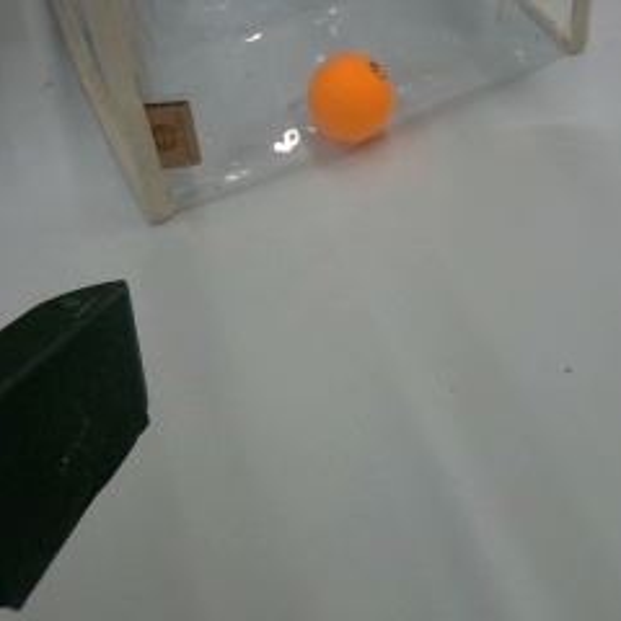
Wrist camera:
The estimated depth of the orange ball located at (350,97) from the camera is 10 in.
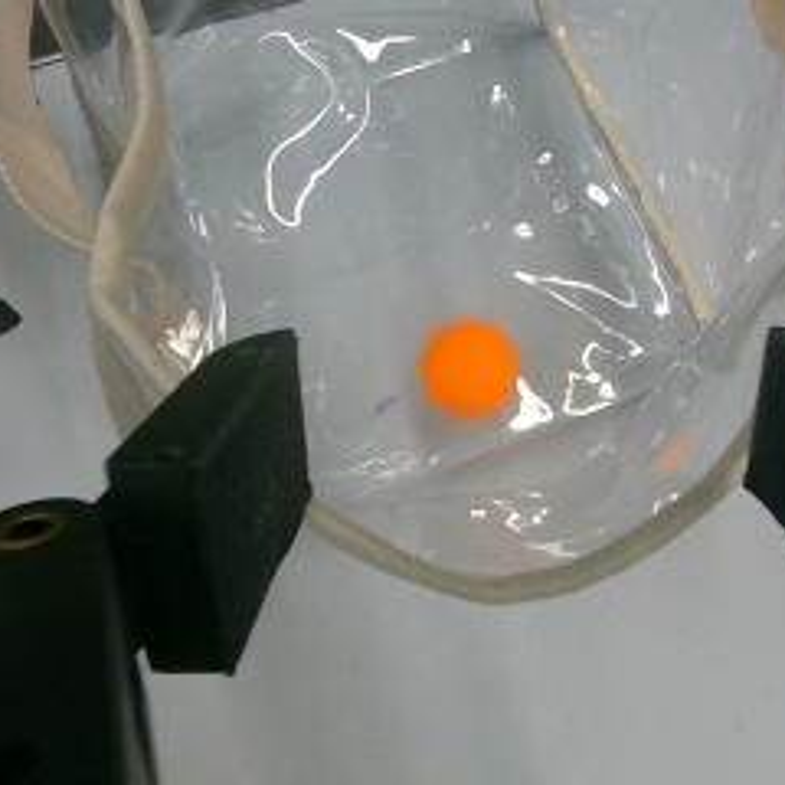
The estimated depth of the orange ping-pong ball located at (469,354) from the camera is 13 in.
